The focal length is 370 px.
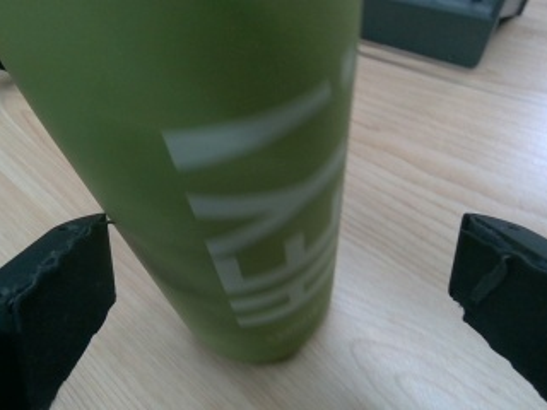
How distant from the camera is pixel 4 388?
5.8cm

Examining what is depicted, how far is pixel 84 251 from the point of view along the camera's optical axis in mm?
75

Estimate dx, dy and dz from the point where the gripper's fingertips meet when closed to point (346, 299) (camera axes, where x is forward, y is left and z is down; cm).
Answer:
(6.6, -3.2, 3.7)

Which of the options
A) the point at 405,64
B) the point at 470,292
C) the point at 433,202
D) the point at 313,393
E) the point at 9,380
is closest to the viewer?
the point at 9,380

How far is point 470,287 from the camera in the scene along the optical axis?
8.7cm

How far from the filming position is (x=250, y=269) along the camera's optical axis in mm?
93

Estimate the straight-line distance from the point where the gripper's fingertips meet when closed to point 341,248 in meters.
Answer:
0.09

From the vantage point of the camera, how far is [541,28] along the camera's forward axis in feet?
0.98

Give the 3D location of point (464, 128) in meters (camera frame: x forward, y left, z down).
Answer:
(0.241, -0.120, -0.048)

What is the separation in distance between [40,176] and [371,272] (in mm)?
227

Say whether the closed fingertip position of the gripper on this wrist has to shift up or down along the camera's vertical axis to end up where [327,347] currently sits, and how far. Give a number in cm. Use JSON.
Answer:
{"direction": "down", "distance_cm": 5.5}

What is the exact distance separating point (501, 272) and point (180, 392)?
137 mm

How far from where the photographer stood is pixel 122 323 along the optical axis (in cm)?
18.0

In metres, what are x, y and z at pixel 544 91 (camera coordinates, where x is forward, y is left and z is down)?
(0.255, -0.178, -0.075)

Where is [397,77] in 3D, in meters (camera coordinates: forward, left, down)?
(0.279, -0.091, -0.094)

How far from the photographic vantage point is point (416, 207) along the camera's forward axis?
0.681ft

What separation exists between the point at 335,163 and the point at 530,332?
5.0cm

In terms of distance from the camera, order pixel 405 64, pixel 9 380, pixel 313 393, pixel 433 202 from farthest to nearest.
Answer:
pixel 405 64
pixel 433 202
pixel 313 393
pixel 9 380

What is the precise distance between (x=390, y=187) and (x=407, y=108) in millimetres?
73

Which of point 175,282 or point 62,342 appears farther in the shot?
point 175,282

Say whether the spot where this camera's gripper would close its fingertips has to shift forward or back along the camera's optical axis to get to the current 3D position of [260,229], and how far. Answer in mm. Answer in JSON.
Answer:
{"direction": "back", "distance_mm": 31}

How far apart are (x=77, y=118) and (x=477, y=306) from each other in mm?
90

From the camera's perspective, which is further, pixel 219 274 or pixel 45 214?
pixel 45 214

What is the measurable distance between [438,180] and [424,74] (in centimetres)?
10.3

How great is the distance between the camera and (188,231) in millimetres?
78

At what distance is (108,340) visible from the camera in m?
0.17

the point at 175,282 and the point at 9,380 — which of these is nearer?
the point at 9,380
